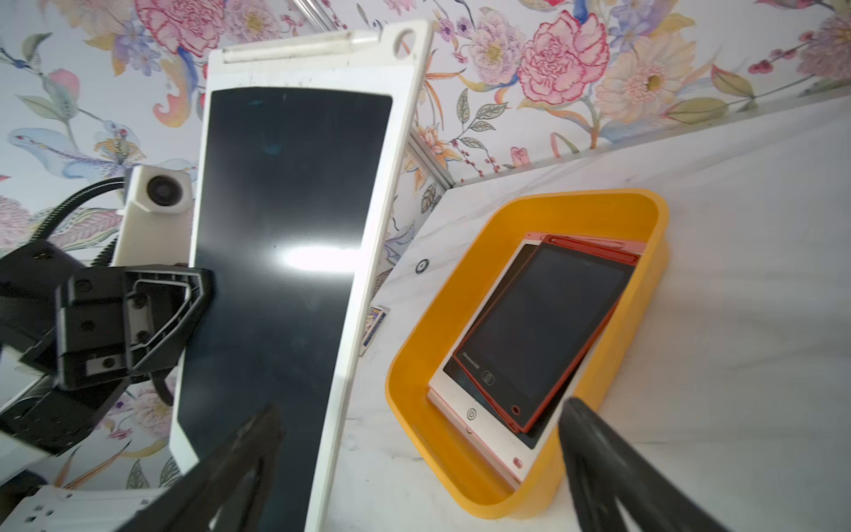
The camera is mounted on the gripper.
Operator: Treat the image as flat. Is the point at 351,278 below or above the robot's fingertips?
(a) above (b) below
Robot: a
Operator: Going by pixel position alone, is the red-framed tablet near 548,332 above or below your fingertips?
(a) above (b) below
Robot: a
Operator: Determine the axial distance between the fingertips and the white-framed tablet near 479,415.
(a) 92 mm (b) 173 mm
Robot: b
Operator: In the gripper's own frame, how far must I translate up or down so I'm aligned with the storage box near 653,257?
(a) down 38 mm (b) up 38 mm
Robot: a
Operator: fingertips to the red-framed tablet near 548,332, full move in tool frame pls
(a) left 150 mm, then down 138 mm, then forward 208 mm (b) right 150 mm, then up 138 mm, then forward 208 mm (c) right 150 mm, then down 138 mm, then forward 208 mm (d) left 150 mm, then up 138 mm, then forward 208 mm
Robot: c
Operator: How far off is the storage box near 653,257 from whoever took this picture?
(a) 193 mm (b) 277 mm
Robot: b
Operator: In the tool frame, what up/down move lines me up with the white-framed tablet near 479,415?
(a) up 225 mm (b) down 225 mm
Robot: b
